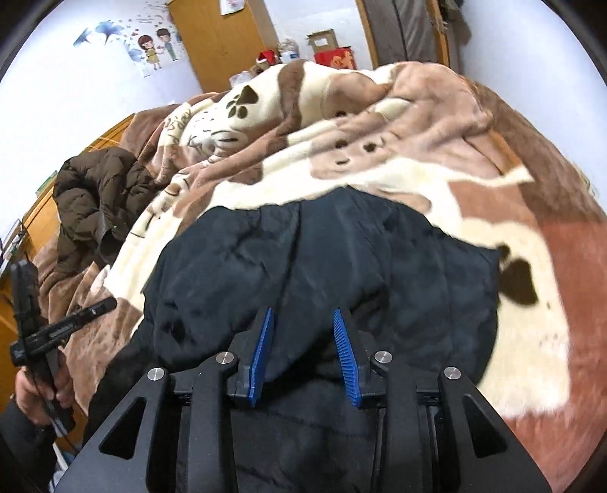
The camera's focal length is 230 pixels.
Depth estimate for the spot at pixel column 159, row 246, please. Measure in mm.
501 mm

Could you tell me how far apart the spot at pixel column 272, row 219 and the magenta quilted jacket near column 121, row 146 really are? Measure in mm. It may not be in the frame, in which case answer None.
None

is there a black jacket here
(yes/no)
Yes

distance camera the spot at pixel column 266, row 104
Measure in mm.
541 mm

